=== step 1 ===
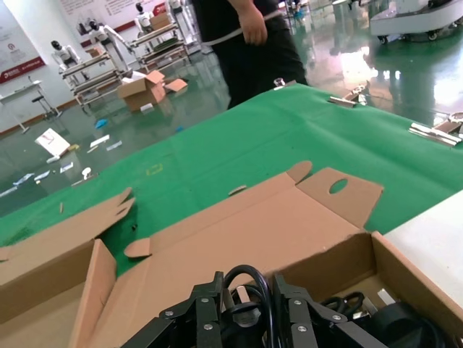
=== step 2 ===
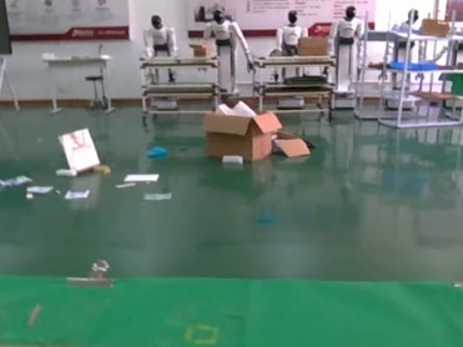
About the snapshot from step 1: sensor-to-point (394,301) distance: 9.1 in
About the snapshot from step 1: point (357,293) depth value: 9.2 in
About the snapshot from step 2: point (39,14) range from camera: 268.0 in
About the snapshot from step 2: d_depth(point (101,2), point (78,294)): 235.5 in
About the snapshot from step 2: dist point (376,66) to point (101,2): 148.9 in
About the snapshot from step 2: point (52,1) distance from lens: 265.6 in
